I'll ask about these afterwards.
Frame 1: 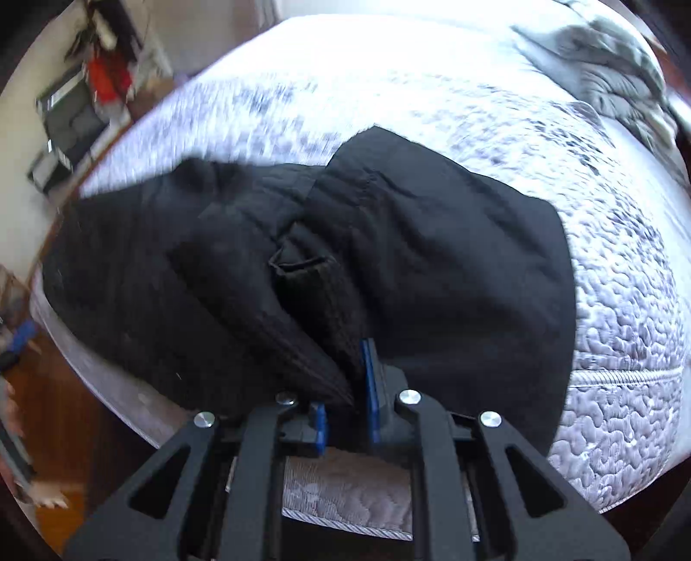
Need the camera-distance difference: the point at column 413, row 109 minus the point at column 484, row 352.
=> By about 23.6 centimeters.
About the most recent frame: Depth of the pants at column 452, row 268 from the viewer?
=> 13.8 centimeters or so.
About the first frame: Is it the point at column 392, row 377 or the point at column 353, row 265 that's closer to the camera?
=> That would be the point at column 392, row 377.
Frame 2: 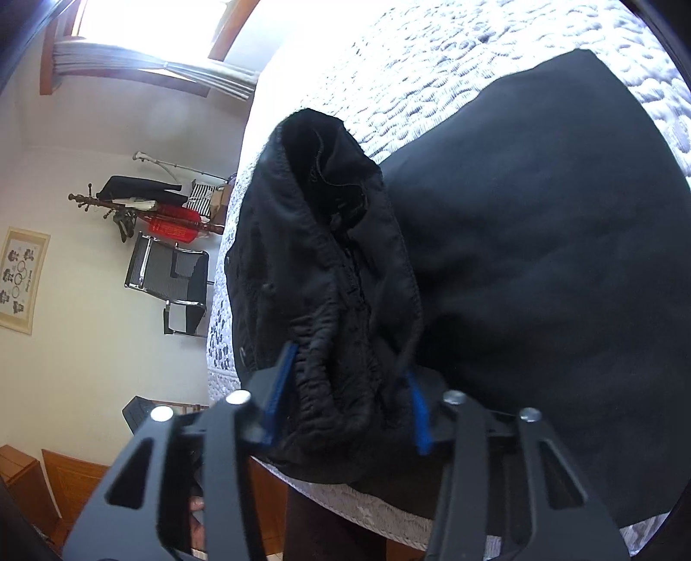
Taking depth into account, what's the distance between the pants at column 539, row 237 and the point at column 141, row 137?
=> Best guess: 297.6 centimeters.
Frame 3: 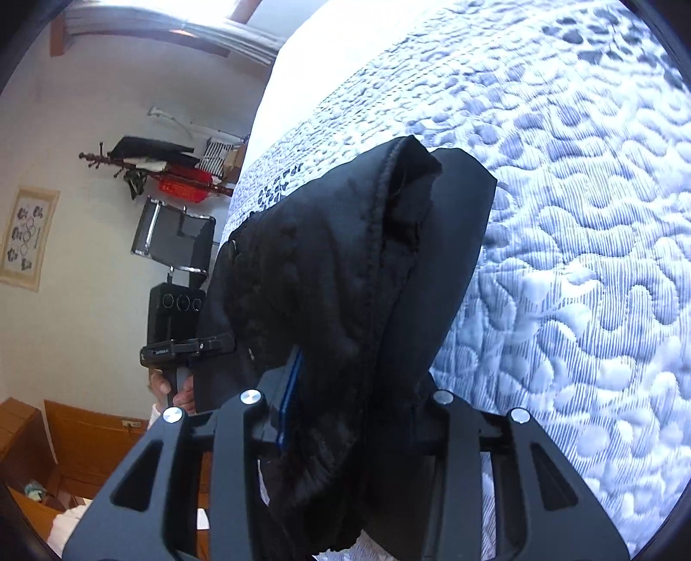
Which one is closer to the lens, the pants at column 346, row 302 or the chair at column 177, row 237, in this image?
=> The pants, by the look of it.
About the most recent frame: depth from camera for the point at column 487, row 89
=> 16.3 centimeters or so.
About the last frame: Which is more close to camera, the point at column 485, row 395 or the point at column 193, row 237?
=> The point at column 485, row 395 is in front.
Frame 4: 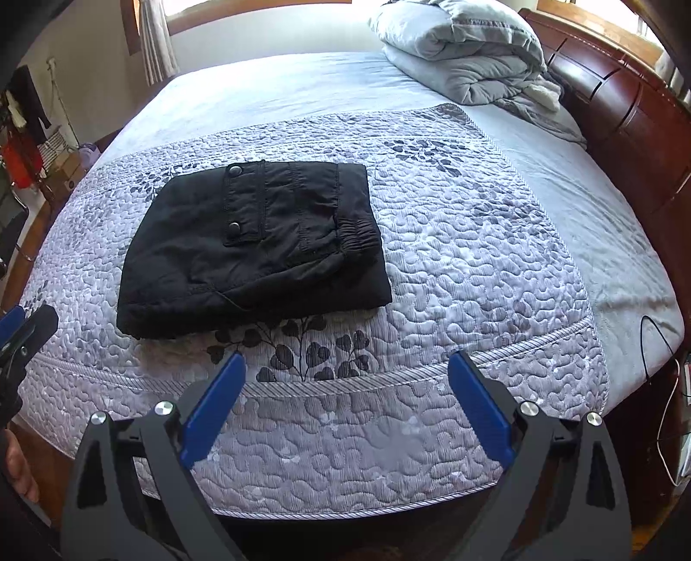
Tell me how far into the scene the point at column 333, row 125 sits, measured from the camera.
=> It's about 56.4 centimeters away.
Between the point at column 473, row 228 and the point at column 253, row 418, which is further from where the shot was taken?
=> That's the point at column 473, row 228.
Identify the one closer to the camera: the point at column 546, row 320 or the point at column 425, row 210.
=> The point at column 546, row 320, by the look of it.
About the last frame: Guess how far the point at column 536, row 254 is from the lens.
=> 34.9 centimeters.
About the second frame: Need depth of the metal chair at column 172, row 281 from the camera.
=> Its depth is about 164.7 centimeters.
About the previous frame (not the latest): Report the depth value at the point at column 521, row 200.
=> Somewhere near 13.7 centimeters.
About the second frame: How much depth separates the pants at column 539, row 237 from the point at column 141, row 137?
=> Approximately 160.9 centimeters.
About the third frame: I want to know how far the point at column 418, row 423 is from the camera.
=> 7.9 centimeters or so.
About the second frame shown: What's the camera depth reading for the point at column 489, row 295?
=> Around 8.7 centimeters.
